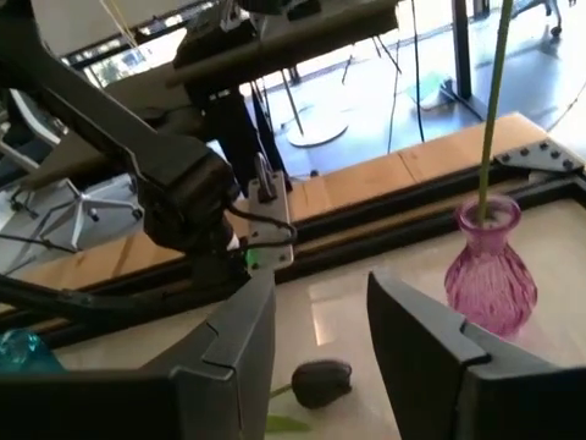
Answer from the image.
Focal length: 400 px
depth check: the surface at <558, 168> beyond the surface at <170, 47>? no
depth check: the surface at <359, 125> beyond the surface at <285, 292>? yes
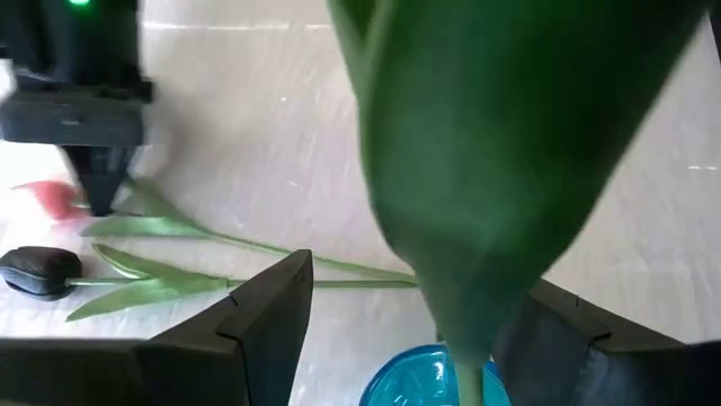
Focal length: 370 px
depth check: the surface at <316, 74> beyond the surface at <353, 280>? yes
depth check: the surface at <540, 302> beyond the surface at <353, 120>? no
